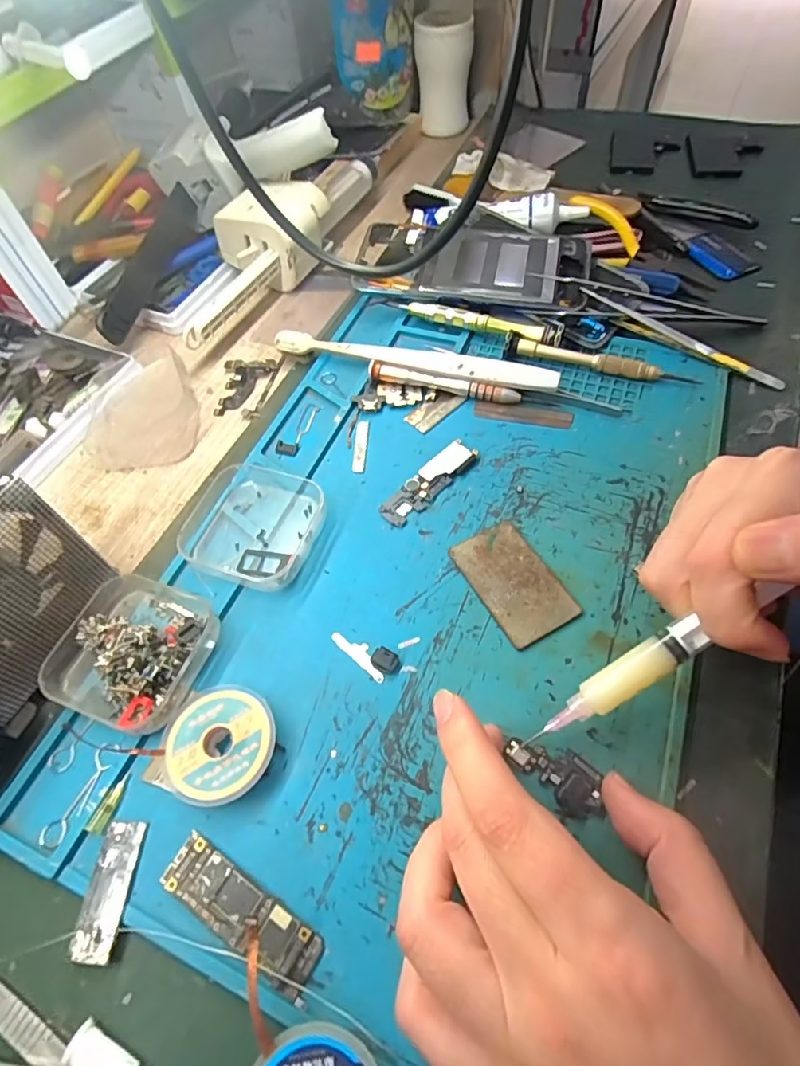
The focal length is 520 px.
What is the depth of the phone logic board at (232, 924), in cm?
18.8
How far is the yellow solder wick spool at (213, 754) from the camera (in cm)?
21.6
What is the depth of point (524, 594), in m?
0.25
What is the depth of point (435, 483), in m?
0.28
